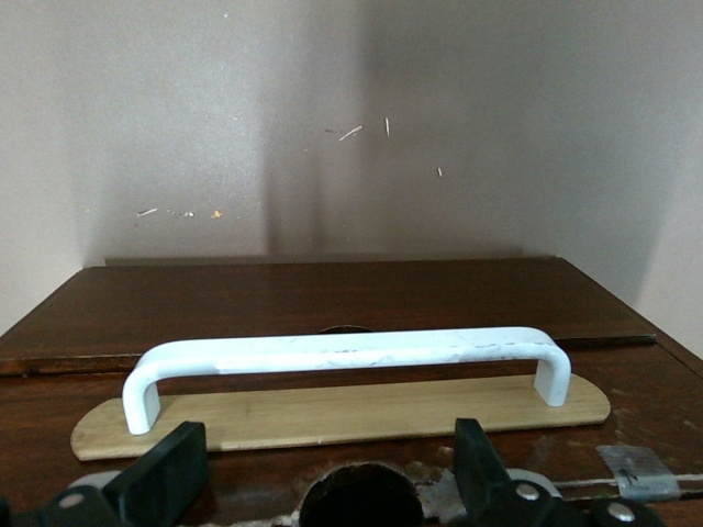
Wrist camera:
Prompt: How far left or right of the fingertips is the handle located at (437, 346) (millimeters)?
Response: right: 40

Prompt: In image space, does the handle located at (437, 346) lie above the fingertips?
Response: yes

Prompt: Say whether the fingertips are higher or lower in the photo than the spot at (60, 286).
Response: lower

